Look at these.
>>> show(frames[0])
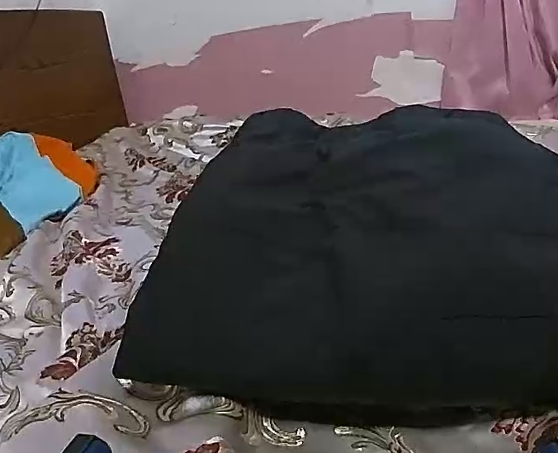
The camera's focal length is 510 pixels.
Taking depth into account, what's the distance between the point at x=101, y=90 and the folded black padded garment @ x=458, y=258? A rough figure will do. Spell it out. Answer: one hundred fifty-six centimetres
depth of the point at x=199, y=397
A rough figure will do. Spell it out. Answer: twenty-nine centimetres
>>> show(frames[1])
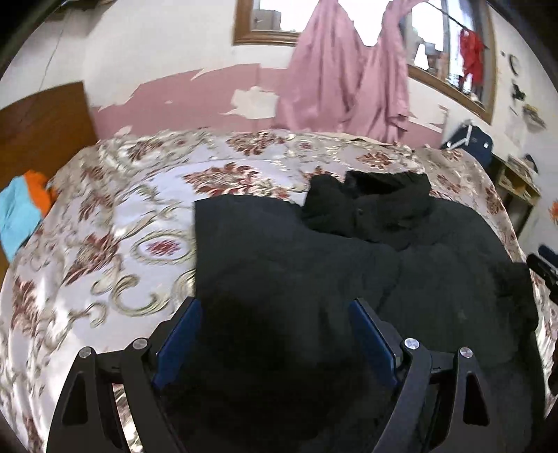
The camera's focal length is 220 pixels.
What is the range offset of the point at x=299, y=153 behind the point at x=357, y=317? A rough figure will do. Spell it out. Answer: fifty-four centimetres
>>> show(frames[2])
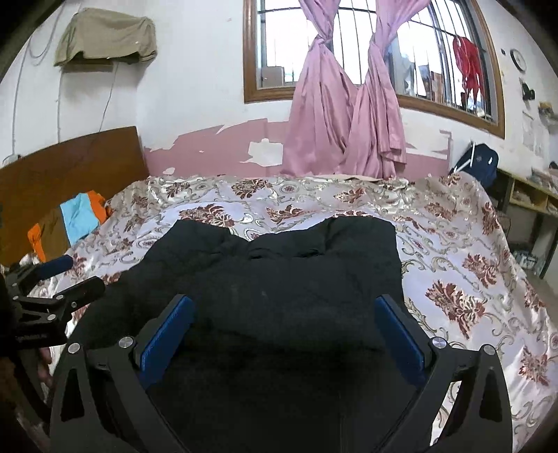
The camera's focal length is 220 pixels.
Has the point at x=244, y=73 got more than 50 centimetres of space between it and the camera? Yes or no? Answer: yes
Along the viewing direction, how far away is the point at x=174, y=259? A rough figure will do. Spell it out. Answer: thirty-six centimetres
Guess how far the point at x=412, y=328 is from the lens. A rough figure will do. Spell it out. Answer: eight centimetres
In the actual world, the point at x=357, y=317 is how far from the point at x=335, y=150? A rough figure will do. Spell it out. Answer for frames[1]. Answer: seventy-two centimetres
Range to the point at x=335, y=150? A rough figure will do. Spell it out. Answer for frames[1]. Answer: sixty-nine centimetres
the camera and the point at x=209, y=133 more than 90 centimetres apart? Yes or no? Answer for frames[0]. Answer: yes
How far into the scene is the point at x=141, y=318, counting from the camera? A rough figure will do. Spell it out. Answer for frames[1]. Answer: fifteen centimetres
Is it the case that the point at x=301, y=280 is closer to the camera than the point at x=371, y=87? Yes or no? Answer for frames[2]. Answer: yes
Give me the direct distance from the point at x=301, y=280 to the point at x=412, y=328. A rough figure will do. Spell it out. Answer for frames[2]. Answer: twenty-three centimetres
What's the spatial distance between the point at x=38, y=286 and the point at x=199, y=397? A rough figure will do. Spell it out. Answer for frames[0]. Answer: forty-three centimetres
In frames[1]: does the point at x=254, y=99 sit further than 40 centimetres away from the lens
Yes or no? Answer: yes
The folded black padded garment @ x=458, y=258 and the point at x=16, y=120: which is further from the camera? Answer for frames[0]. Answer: the point at x=16, y=120
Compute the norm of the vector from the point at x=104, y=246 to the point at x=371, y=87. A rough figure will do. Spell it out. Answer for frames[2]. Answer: one hundred forty-six centimetres
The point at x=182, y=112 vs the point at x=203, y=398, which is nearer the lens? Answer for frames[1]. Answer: the point at x=203, y=398
